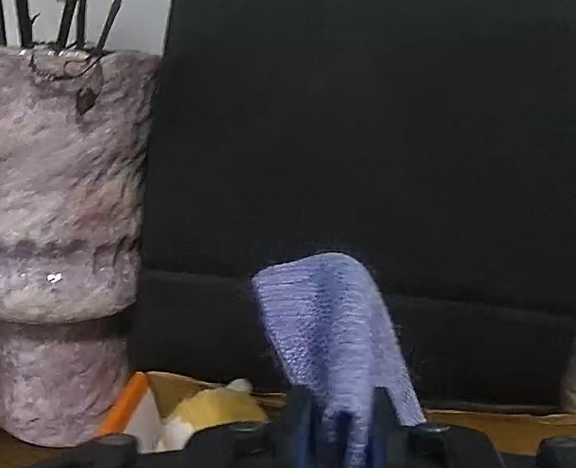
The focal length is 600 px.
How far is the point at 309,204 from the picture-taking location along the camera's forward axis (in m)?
0.30

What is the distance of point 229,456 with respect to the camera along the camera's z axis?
88 mm

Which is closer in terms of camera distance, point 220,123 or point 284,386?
point 220,123

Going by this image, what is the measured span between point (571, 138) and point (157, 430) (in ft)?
0.89

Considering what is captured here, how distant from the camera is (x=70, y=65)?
270 millimetres

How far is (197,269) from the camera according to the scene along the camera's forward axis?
31.1 cm

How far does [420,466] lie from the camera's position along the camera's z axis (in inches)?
3.64

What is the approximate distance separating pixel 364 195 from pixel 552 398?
169 mm

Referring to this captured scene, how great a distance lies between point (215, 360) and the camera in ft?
1.05

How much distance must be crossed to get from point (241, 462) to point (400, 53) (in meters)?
0.24

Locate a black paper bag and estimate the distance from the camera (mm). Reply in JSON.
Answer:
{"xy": [383, 167], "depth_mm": 299}

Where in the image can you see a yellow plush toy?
(216, 408)

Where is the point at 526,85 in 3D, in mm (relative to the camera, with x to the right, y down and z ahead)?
(122, -78, 283)

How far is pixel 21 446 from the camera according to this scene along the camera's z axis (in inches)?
13.09

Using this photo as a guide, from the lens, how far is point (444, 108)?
29.0 centimetres

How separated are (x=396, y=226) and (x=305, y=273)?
0.454 feet

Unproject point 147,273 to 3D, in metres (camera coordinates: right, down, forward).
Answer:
(-0.074, 0.021, 0.310)

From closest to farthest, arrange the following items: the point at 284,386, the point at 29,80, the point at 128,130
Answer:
the point at 29,80 < the point at 128,130 < the point at 284,386

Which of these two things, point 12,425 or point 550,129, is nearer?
point 550,129

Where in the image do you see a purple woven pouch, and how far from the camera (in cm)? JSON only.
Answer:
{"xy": [335, 328], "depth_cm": 16.0}
